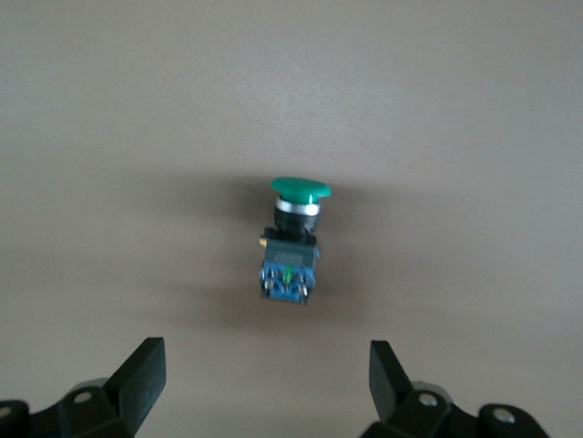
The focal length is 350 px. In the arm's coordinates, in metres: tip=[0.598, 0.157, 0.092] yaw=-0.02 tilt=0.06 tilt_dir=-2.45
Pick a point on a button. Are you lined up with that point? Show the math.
Button: at (291, 241)
Going straight down, the gripper lands at: (281, 294)
Gap right in the picture ~ 0.007 m
Gap up in the picture ~ 0.035 m
Picture right, in the arm's axes = (cos(yaw), sin(yaw)) = (cos(-0.02), sin(-0.02)) = (1.000, -0.020)
Picture up, in the arm's axes = (-sin(yaw), cos(yaw)) = (0.020, 1.000)
Move = gap right * picture right + gap up * picture up = 0.007 * (1.000, -0.020) + 0.035 * (0.020, 1.000) = (0.008, 0.035) m
New position = tip + move = (0.598, 0.157) + (0.008, 0.035) = (0.606, 0.192) m
Distance to move = sqrt(0.008**2 + 0.035**2) = 0.036 m
Lined up (within 0.02 m)? 0.036 >= 0.02, so no
